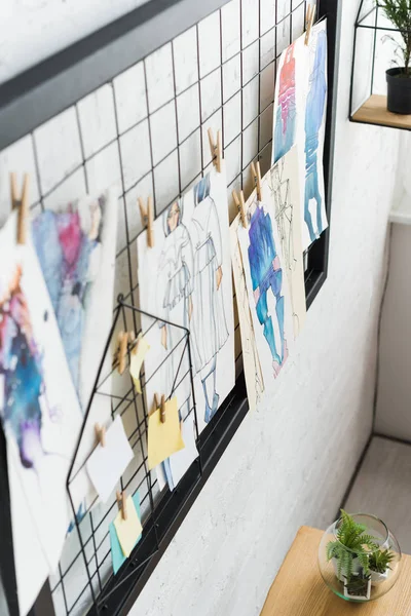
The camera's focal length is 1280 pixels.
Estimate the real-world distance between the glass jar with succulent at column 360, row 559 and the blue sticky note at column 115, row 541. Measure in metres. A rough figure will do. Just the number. 0.5
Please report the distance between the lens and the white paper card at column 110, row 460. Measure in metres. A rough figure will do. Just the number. 1.3
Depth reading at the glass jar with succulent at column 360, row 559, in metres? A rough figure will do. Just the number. 1.8
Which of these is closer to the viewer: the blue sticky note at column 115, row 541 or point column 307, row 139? blue sticky note at column 115, row 541
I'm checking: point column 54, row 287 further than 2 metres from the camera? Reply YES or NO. NO
